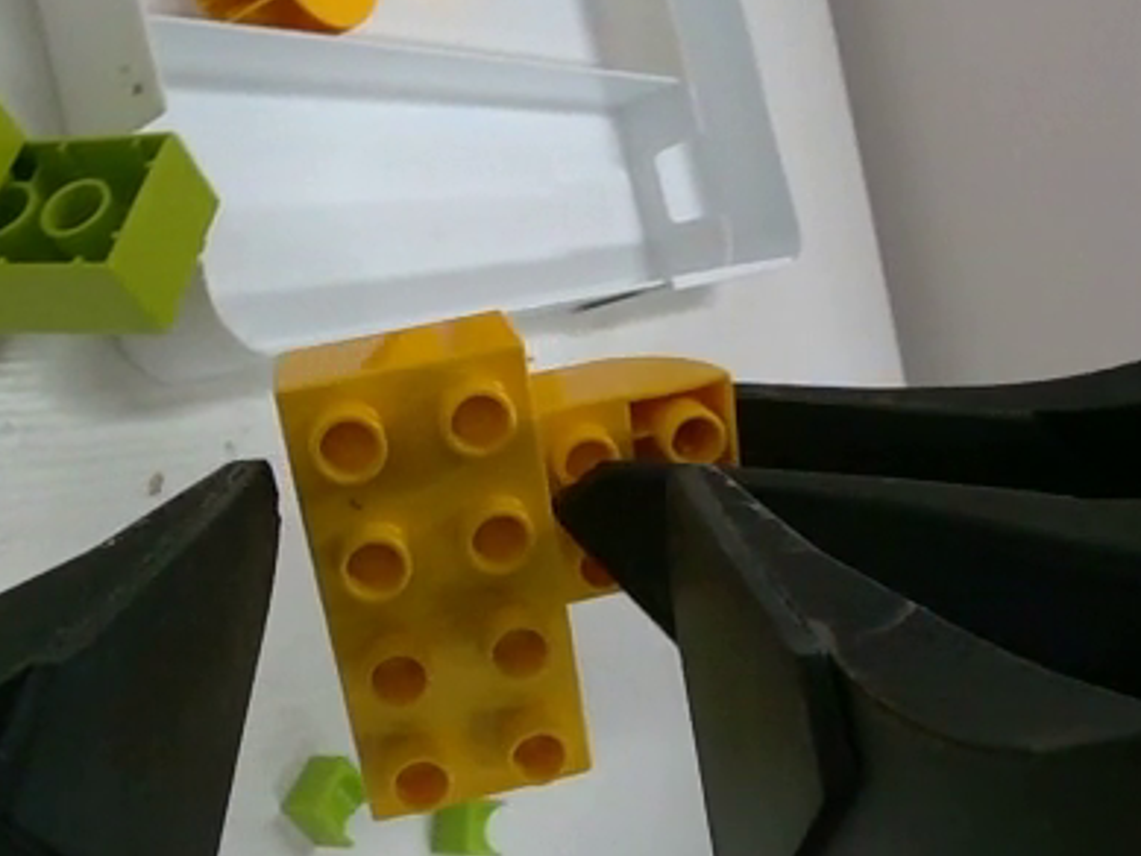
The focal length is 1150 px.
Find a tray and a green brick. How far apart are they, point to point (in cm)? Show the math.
Tray: pixel (541, 133), depth ≈ 43.0 cm
Green brick: pixel (92, 235), depth ≈ 19.8 cm
Offset across the image ≈ 10.2 cm
Depth offset = 43.0 - 19.8 = 23.2 cm
Total distance = √(offset across the image² + depth offset²) = √(10.2² + 23.2²) = 25.3 cm
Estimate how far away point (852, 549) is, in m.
0.153
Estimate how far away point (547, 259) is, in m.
0.417
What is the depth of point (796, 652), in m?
0.087
